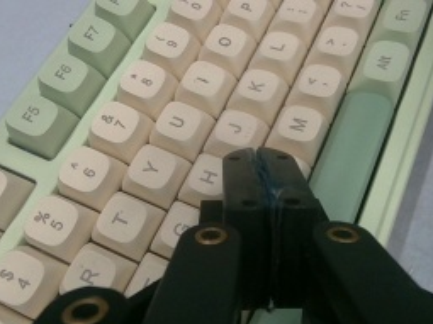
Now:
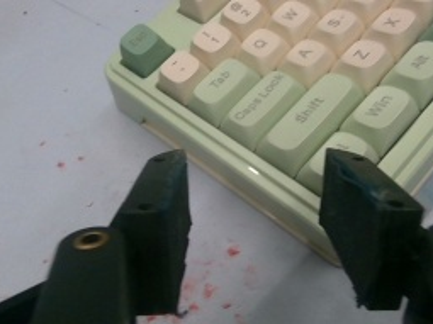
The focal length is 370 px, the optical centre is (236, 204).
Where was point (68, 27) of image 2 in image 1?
out of view
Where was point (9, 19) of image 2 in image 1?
out of view
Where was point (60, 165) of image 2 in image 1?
out of view
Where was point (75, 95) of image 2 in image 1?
out of view
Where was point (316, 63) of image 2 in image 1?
out of view
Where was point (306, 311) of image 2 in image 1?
out of view
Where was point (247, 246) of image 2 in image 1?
out of view
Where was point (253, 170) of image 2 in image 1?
out of view
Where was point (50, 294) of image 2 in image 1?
on the gripper
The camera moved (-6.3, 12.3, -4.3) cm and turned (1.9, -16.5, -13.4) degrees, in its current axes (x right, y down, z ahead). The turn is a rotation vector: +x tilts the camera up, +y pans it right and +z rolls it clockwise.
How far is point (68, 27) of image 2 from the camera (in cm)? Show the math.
In image 1: out of view, so can't triangulate
Depth by eye ≈ 25.3 cm
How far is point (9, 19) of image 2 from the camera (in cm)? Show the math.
In image 1: out of view, so can't triangulate
Depth by eye ≈ 28.1 cm
